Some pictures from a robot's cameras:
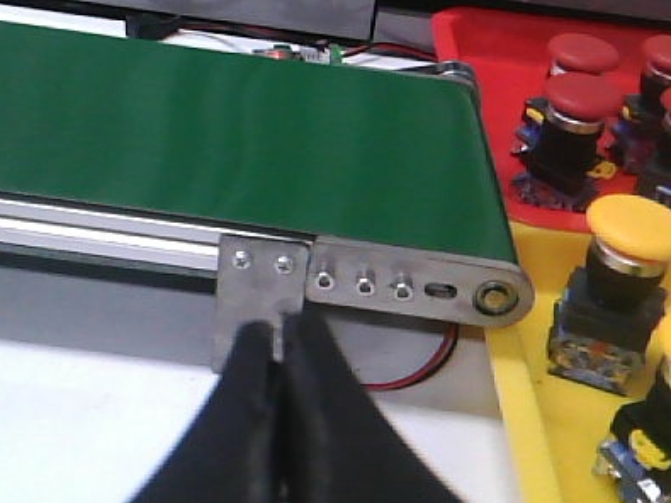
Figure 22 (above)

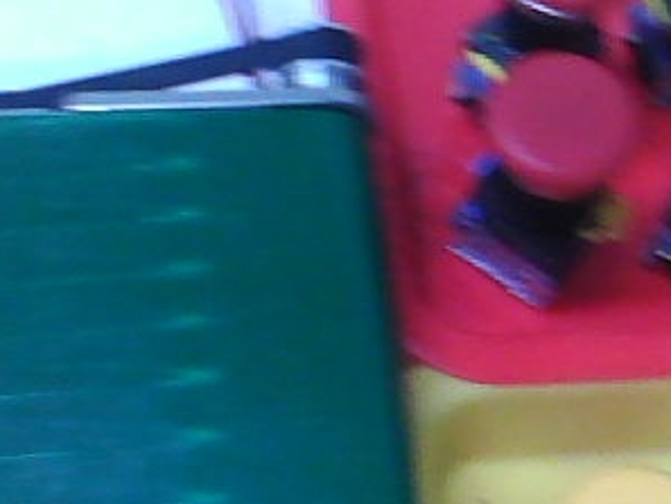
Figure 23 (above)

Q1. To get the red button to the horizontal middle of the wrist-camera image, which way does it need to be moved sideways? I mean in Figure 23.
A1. Left.

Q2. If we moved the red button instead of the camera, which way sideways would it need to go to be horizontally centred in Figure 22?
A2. Left.

